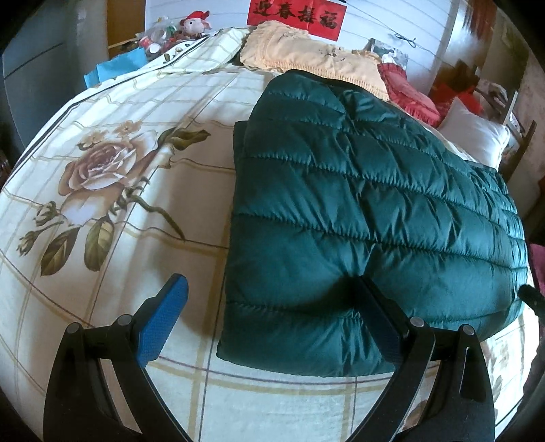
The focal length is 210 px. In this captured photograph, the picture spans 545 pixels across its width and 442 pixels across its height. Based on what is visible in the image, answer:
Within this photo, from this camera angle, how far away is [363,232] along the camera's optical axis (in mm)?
107

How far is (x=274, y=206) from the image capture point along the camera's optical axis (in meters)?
0.112

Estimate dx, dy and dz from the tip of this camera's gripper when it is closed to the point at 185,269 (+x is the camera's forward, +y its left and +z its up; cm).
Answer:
(2.0, 6.4, -0.1)

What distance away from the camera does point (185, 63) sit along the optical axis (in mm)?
557

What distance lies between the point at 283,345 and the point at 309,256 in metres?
0.047

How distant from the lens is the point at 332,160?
0.402ft

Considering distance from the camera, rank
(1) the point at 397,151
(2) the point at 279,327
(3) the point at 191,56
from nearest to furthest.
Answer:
1. (2) the point at 279,327
2. (1) the point at 397,151
3. (3) the point at 191,56

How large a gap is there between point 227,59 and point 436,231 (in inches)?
34.71

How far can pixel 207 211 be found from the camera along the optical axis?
0.606 ft

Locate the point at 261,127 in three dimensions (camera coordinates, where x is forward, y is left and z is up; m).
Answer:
(0.144, 0.006, 0.071)

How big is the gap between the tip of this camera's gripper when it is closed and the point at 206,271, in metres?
0.053

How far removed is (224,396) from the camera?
0.100m

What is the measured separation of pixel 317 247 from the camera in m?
0.104

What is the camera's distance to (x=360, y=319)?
95mm

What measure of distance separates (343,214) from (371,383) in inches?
5.27

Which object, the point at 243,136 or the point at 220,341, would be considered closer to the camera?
the point at 220,341

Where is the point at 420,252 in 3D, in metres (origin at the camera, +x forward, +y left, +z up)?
(0.103, -0.092, -0.018)

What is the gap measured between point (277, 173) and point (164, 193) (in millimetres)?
127

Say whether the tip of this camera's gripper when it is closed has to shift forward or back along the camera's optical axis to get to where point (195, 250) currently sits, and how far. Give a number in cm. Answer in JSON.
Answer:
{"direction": "forward", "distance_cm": 3.0}

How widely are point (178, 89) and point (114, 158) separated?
259 mm

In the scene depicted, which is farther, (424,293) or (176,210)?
(176,210)

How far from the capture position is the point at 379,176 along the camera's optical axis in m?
0.117

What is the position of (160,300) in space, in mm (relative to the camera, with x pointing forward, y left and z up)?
(81, 49, -35)

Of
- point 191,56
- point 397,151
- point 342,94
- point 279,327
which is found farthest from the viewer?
point 191,56

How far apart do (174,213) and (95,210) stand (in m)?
0.097

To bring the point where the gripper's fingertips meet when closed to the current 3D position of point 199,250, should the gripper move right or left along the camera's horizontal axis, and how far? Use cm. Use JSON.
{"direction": "left", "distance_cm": 5.6}

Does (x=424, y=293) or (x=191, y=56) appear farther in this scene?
(x=191, y=56)
